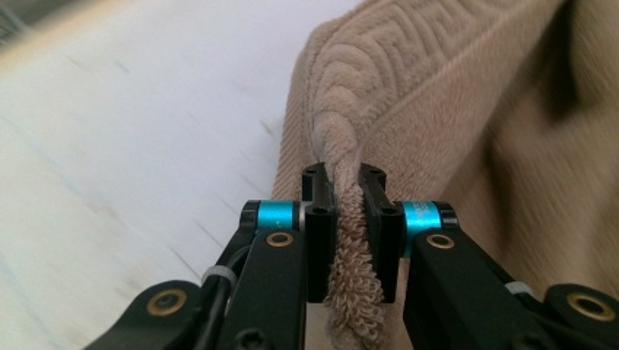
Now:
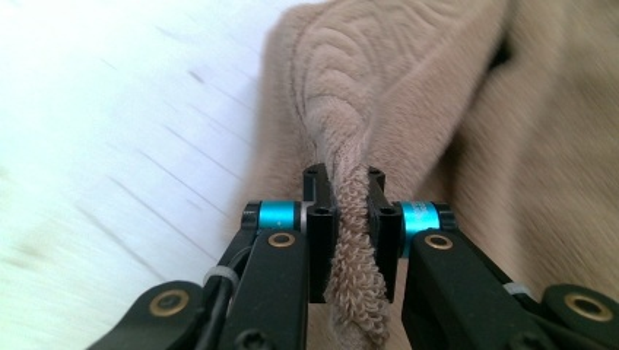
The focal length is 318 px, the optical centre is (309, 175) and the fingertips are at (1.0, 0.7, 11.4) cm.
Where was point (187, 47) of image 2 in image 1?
[259, 100]
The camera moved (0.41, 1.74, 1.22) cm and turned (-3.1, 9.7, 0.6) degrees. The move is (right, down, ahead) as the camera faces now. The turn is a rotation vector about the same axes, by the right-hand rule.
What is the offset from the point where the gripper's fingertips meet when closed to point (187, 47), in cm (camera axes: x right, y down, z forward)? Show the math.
Match in image 1: (259, 100)
Lens distortion: small
Corrected for the turn = (259, 100) rotated by (3.1, -9.7, -0.6) degrees = (200, 79)
Parallax in y = 79 - 47 = 32 px
Pixels from centre = 79 - 175 = -96 px
Depth = (focal length * move down - pixels from centre * move ahead) / parallax = (318 * 1.74 - (-96) * 1.22) / 32 = (553.32 - (-117.12)) / 32 = 670.44 / 32 = 21.0 cm
Right of the camera = (x - centre x) * depth / focal length = (187 - 309) * 21.0 / 318 = -8.1 cm
Down from the camera = (y - centre y) * depth / focal length = (47 - 175) * 21.0 / 318 = -8.5 cm
From the fingertips = (right, down, depth) - fingertips = (-8.1, -8.5, 21.0) - (1.0, 0.7, 11.4) = (-9.1, -9.2, 9.6) cm
Is that point where the fingertips would close? no
